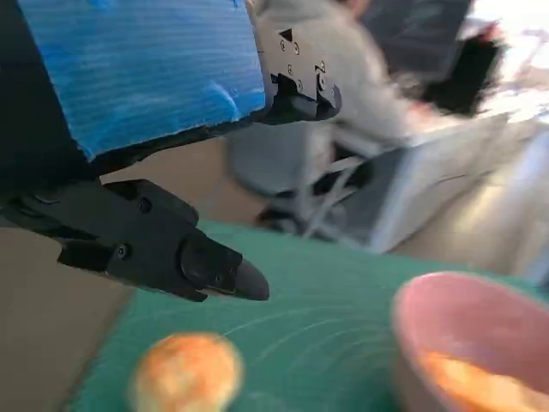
From where this photo was taken, how far away is pixel (279,272)? Roughly is fine. -> 417 mm
Depth to the bowl at (467,330), please. Roughly is fine. -> 333 mm
Find the depth of pixel (433,297). Roughly is fine. -> 326 mm
